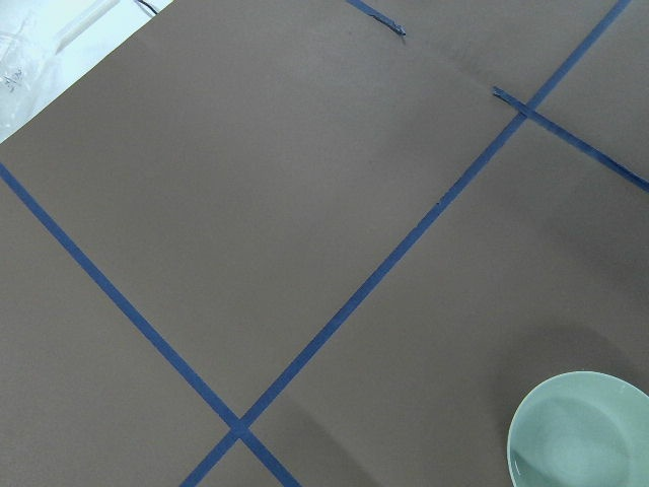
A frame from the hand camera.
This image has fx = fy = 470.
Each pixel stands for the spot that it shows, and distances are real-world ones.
spatial distance the spot at pixel [576, 71] to the spot at pixel [272, 435]	0.46 m
spatial distance the spot at pixel [353, 223] to the spot at pixel [7, 251]	0.34 m
spatial distance the spot at pixel [622, 40] to the spot at pixel [18, 380]	0.67 m
camera depth of the spot at pixel [622, 40]	0.49 m
measured depth of the spot at pixel [353, 223]	0.44 m
the spot at pixel [18, 380] z-depth	0.42 m
